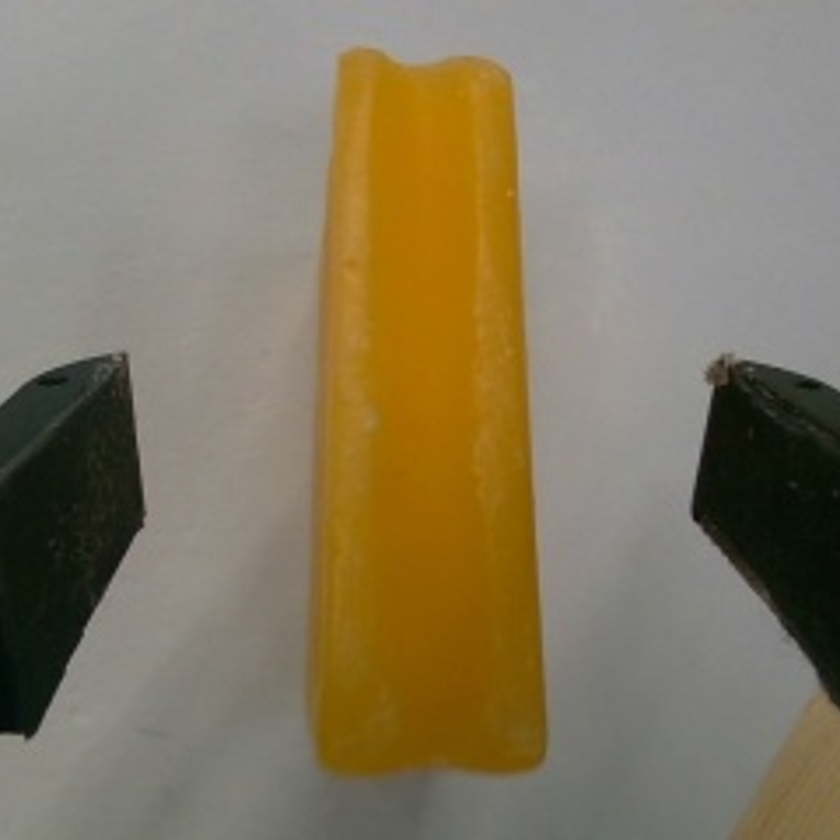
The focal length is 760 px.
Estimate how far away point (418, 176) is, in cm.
11.7
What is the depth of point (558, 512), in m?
0.175
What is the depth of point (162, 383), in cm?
17.4
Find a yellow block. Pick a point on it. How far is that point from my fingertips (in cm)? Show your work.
Where the fingertips would meet: at (404, 387), depth ≈ 10.8 cm
Yellow block: at (425, 680), depth ≈ 9.9 cm
Ahead = object depth - fingertip depth = 9.9 - 10.8 = -0.9 cm
Right of the fingertips ≈ 0.2 cm
Down from the fingertips ≈ 3.8 cm
Straight-line distance = sqrt(ahead^2 + right^2 + down^2) = sqrt((-0.9)^2 + 0.2^2 + 3.8^2) = 3.9 cm
